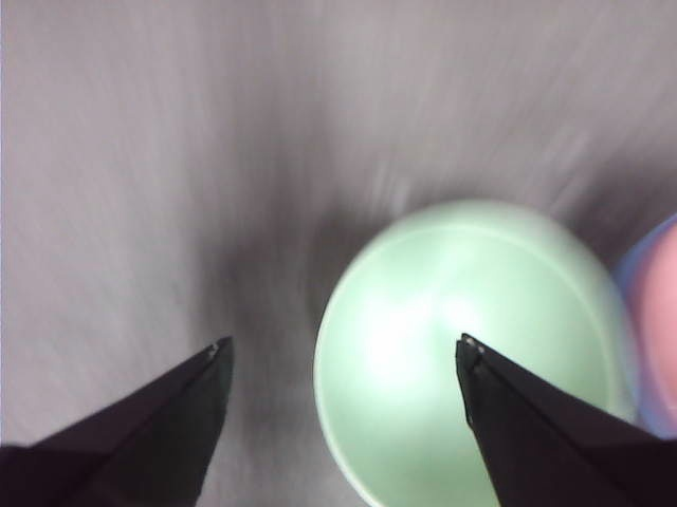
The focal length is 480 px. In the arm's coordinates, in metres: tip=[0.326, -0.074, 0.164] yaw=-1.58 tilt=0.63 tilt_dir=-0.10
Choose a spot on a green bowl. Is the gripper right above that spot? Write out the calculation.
Green bowl: pixel (423, 354)
Where the gripper would land: (333, 366)
Gap right in the image ≈ 0.055 m
Gap up in the image ≈ 0.010 m
Image right, in the arm's axes = (cos(yaw), sin(yaw)) = (cos(-1.58), sin(-1.58)) = (-0.009, -1.000)
Image up, in the arm's axes = (-sin(yaw), cos(yaw)) = (1.000, -0.009)
Move = gap right × image right + gap up × image up = 0.055 × (-0.009, -1.000) + 0.010 × (1.000, -0.009) = (0.010, -0.055) m
New position = tip + move = (0.326, -0.074) + (0.010, -0.055) = (0.336, -0.129) m
Length of the move = √(0.010² + (-0.055)²) = 0.056 m
Lined up (within 0.02 m)? 0.056 ≥ 0.02, so no
